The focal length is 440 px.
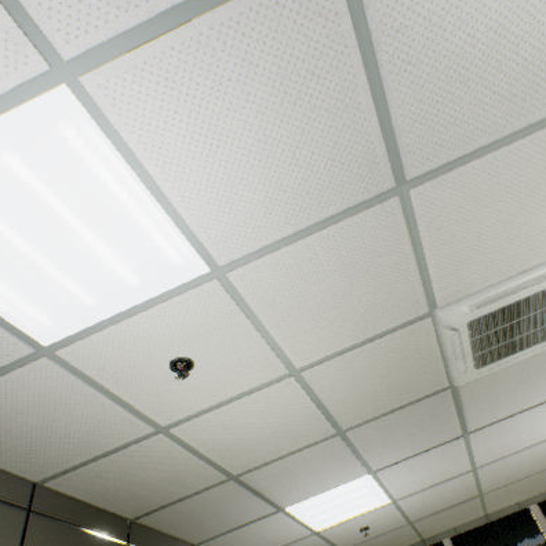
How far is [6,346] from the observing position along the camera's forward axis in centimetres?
239

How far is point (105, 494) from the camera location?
348 centimetres

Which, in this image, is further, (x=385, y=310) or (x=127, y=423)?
(x=127, y=423)

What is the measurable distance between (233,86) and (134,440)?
2.44m

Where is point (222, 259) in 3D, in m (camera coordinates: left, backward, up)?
(0.23, -2.24, 0.05)

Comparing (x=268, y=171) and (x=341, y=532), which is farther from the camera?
(x=341, y=532)

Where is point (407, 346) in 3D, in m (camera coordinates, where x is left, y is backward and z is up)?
(-0.94, -2.93, -0.52)

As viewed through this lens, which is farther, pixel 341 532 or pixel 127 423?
pixel 341 532

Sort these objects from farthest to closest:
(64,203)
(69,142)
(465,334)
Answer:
1. (465,334)
2. (64,203)
3. (69,142)

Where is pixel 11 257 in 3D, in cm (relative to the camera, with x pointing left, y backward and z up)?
(109, -208, 5)

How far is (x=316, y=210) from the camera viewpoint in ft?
7.01

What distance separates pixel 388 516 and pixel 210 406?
3472 mm

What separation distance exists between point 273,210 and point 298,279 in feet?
1.49

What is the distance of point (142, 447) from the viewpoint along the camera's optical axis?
124 inches

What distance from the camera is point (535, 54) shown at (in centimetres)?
181

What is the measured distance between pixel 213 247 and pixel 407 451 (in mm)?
3021

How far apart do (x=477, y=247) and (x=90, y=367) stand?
2.29m

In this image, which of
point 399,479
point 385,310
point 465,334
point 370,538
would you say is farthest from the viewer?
point 370,538

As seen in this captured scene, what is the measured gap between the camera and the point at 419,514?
5.25m

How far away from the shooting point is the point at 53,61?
1.65 metres

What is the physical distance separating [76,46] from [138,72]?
0.19 m

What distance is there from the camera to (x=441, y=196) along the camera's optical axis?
219 centimetres

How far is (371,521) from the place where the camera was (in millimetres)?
5061
